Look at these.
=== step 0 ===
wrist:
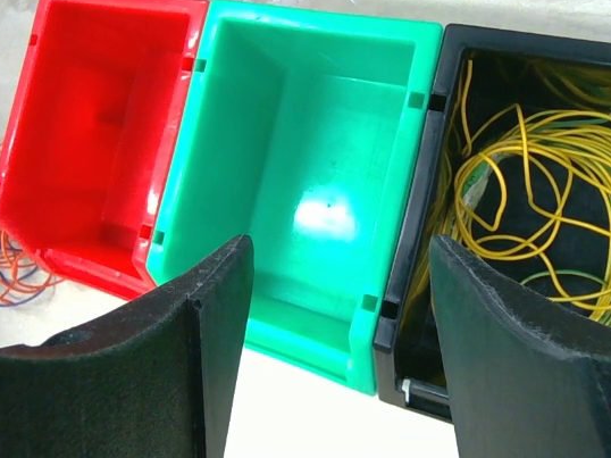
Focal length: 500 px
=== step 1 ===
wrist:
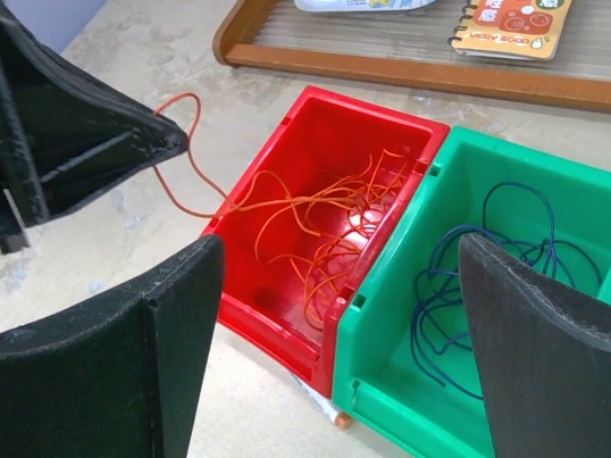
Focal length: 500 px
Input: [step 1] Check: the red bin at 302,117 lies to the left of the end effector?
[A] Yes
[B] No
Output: A
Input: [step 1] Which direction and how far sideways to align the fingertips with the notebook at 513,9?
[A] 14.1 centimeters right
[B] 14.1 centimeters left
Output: A
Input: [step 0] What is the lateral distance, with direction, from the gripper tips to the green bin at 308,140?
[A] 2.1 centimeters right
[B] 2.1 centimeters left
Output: B
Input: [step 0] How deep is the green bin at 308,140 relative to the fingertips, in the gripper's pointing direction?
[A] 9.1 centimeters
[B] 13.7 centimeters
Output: B
